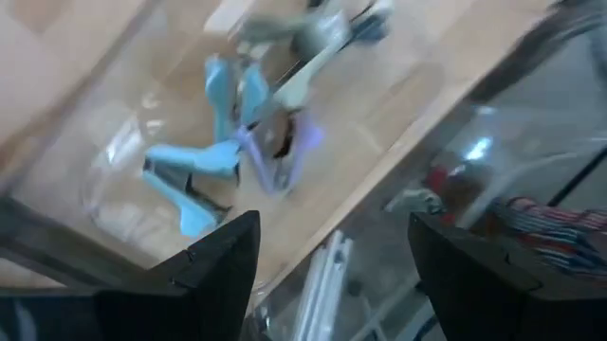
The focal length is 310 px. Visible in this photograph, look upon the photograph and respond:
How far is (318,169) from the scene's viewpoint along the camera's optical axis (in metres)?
0.217

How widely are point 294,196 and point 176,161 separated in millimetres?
85

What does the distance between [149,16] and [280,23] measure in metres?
0.068

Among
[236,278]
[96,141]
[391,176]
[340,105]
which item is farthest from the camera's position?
[391,176]

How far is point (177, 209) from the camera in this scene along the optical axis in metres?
0.197

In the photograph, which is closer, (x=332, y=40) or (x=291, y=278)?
(x=332, y=40)

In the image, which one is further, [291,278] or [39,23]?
[291,278]

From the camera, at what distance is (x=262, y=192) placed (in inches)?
8.32

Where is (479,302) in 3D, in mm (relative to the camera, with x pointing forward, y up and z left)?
(68, -29, -39)

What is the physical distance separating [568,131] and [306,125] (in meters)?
0.242

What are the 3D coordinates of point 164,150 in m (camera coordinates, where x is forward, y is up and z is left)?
(0.166, 0.012, 0.077)

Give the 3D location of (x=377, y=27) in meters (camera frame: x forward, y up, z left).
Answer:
(0.168, 0.080, -0.039)

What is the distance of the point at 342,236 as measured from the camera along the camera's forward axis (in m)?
0.243

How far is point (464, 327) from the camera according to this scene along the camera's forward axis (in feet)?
0.242

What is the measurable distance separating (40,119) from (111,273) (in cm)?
9.7

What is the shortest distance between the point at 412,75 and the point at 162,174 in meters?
0.173

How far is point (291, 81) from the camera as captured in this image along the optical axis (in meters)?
0.162

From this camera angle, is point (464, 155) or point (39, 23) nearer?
point (39, 23)

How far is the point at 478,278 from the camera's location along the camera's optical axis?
0.068 metres

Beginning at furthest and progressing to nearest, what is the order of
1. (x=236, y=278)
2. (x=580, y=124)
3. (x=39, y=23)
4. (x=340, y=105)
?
(x=580, y=124) → (x=340, y=105) → (x=39, y=23) → (x=236, y=278)

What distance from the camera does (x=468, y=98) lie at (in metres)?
0.230

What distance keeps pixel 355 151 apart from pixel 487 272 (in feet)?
0.523

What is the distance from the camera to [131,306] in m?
0.039
